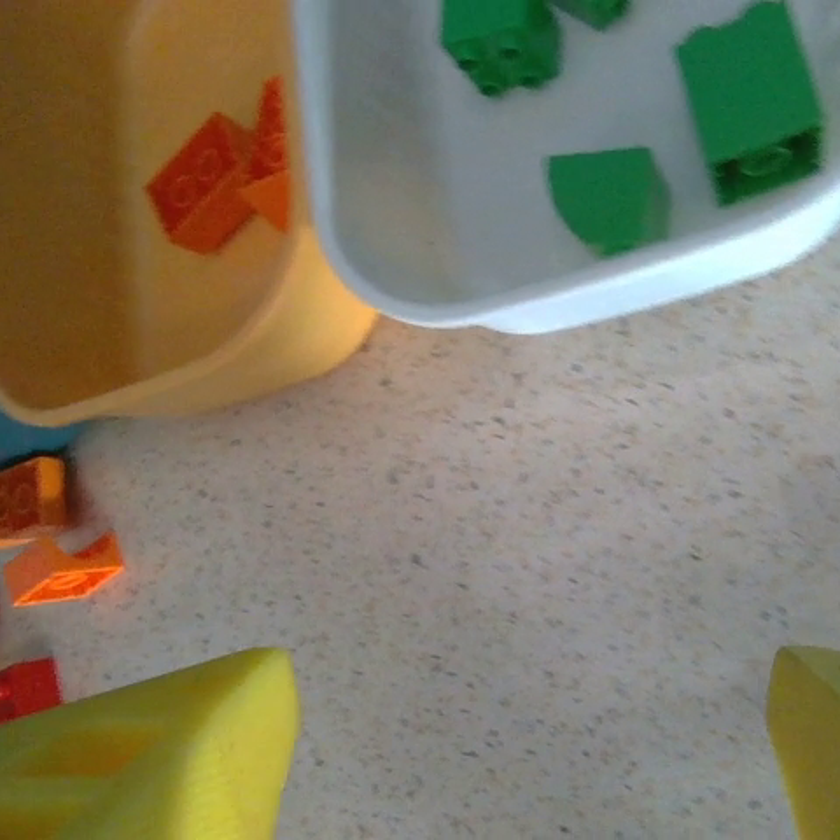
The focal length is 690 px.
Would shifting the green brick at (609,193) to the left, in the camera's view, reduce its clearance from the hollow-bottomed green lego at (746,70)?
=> no
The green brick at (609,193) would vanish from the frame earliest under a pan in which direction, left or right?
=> left
